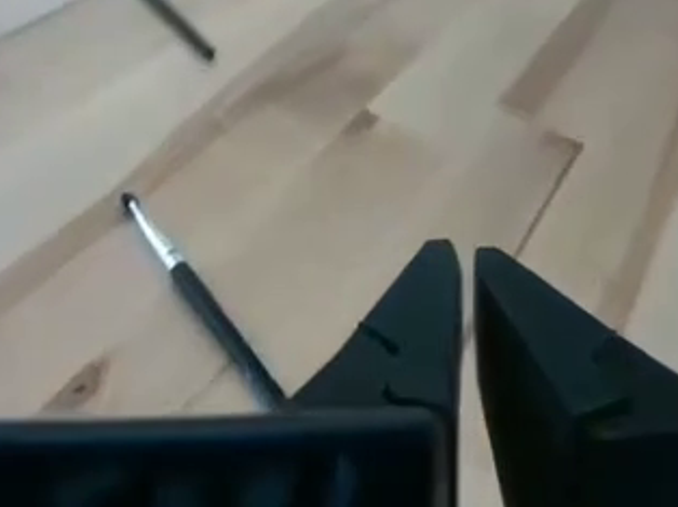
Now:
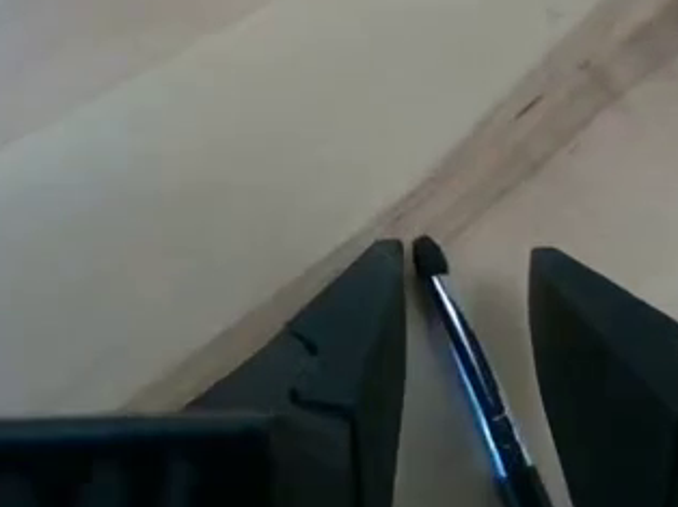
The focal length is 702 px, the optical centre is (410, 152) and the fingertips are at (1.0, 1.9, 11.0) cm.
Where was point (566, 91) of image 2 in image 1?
[196, 134]
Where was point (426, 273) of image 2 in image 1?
[127, 204]
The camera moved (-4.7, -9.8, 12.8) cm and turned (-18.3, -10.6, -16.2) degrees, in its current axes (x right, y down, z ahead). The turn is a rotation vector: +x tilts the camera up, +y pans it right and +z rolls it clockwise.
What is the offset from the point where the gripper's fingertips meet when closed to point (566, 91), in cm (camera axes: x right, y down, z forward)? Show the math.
In image 1: (196, 134)
Lens distortion: small
Without the rotation = (196, 134) rotated by (18.3, 10.6, 16.2) degrees = (367, -137)
Shift in y = -137 - 91 = -228 px
Pixels from centre = -137 - 152 = -289 px
Depth = (focal length · move down - pixels from centre · move ahead) / shift = (702 · (-9.8) - (-289) · 12.8) / (-228) = (-6879.6 - (-3699.2)) / (-228) = -3180.4 / (-228) = 13.9 cm
Right of the camera = (x - centre x) · depth / focal length = (566 - 410) · 13.9 / 702 = 3.1 cm
Down from the camera = (y - centre y) · depth / focal length = (91 - 152) · 13.9 / 702 = -1.2 cm
Offset = (right, down, depth) - fingertips = (3.1, -1.2, 13.9) - (1.0, 1.9, 11.0) = (2.1, -3.1, 2.9) cm
Is that point where the fingertips would close? no
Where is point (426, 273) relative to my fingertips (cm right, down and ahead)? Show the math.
In image 1: (127, 204)
Lens distortion: small
Without the rotation = (127, 204) rotated by (18.3, 10.6, 16.2) degrees = (288, -81)
Shift in y = -81 - 273 = -354 px
Pixels from centre = -81 - 152 = -233 px
Depth = (focal length · move down - pixels from centre · move ahead) / shift = (702 · (-9.8) - (-233) · 12.8) / (-354) = (-6879.6 - (-2982.4)) / (-354) = -3897.2 / (-354) = 11.0 cm
Right of the camera = (x - centre x) · depth / focal length = (426 - 410) · 11.0 / 702 = 0.3 cm
Down from the camera = (y - centre y) · depth / focal length = (273 - 152) · 11.0 / 702 = 1.9 cm
Offset = (right, down, depth) - fingertips = (0.3, 1.9, 11.0) - (1.0, 1.9, 11.0) = (-0.7, 0.0, 0.0) cm
Is that point where the fingertips would close? yes
